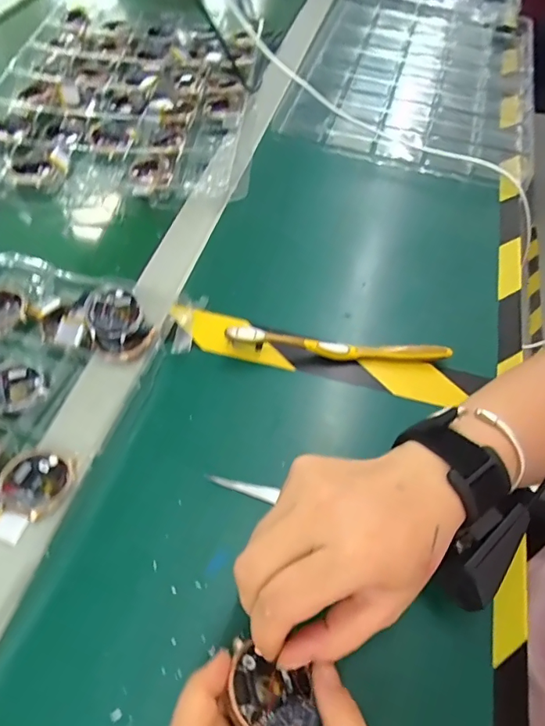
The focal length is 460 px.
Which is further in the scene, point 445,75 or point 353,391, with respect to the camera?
point 445,75

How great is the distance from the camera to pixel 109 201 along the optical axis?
510 millimetres

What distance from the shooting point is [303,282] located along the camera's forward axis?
0.564 metres

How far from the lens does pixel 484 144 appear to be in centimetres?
58.3

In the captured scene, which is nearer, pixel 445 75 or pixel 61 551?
pixel 61 551

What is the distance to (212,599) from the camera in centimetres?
26.5

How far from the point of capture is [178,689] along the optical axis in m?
0.235

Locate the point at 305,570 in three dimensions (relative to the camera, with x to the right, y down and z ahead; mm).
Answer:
(14, 89, 184)

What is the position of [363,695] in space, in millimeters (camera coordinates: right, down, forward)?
(54, 196, 244)

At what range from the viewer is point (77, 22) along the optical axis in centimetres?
71.0

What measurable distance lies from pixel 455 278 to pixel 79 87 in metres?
0.510

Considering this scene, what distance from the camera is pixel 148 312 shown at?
38.9 cm

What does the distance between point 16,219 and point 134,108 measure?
220 mm

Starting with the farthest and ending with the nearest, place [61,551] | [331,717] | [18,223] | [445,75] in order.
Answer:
1. [445,75]
2. [18,223]
3. [61,551]
4. [331,717]

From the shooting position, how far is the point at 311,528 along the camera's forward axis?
0.192m

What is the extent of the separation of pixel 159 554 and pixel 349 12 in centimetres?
89.8

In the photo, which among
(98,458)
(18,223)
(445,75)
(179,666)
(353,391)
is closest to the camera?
(179,666)

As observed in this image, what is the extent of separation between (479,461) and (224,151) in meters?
0.449

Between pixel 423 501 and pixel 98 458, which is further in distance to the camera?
pixel 98 458

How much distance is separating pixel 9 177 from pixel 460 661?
575 mm

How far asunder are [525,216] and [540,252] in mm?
1176

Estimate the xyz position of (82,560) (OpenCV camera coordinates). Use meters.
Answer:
(-0.117, 0.124, 0.273)

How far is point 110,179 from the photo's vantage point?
0.520 m
